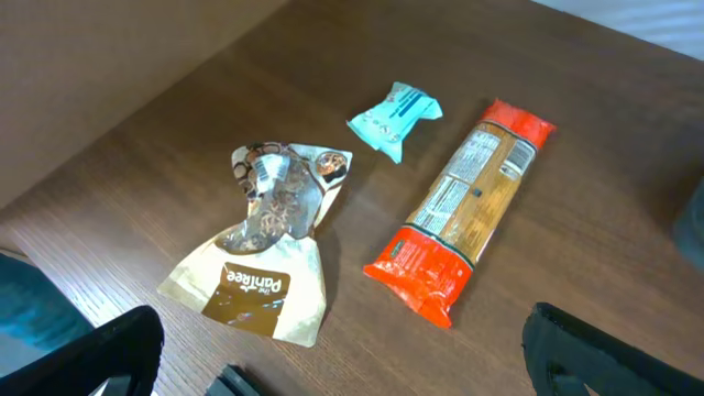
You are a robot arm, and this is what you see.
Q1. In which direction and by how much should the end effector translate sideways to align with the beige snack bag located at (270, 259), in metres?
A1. left 0.083 m

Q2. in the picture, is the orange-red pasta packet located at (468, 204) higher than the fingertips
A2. yes

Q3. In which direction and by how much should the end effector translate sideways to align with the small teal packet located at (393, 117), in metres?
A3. right 0.049 m

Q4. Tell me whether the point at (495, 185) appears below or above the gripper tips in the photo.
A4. above

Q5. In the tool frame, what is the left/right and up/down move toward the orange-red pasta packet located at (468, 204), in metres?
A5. right 0.125 m and down 0.104 m

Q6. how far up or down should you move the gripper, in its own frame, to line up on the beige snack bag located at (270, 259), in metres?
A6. down 0.140 m

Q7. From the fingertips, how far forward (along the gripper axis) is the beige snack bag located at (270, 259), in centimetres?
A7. 22.4 cm

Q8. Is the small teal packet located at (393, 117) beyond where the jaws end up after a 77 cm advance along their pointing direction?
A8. no

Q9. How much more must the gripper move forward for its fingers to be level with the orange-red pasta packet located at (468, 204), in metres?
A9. 0.277 m

